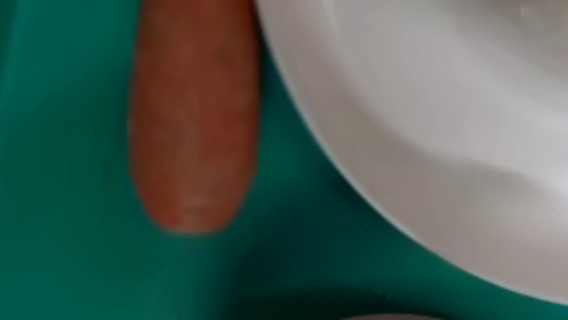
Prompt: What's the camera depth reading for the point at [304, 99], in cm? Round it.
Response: 14

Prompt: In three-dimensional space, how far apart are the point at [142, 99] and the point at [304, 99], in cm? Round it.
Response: 3

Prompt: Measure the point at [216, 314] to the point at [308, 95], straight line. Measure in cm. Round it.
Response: 7

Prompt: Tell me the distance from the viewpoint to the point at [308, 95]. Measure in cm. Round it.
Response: 14

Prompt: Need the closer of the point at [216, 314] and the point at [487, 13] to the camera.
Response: point at [487, 13]

